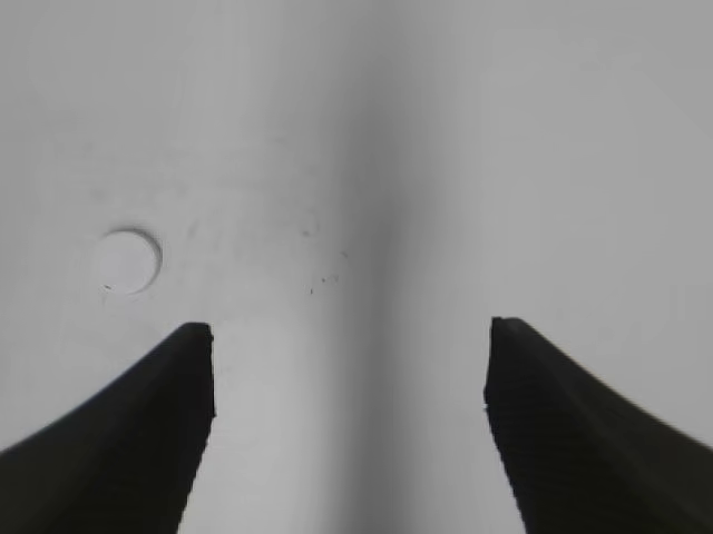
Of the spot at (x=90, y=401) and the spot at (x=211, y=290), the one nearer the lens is the spot at (x=90, y=401).
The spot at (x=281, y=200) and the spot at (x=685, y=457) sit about thirty centimetres from each other.
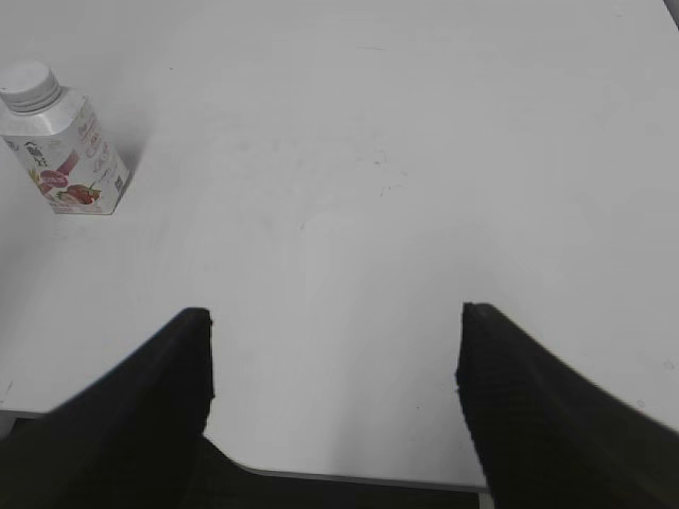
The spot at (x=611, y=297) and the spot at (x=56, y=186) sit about forty-three centimetres from each other.
